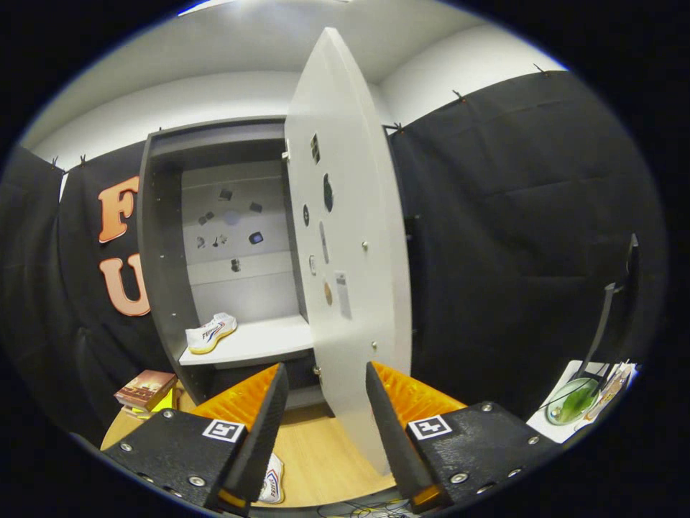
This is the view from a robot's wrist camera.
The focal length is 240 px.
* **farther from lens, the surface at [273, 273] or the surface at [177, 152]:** surface at [273, 273]
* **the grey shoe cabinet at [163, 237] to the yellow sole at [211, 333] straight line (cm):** 28.6
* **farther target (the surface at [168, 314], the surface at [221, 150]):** surface at [221, 150]
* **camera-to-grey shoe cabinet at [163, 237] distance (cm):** 43.8
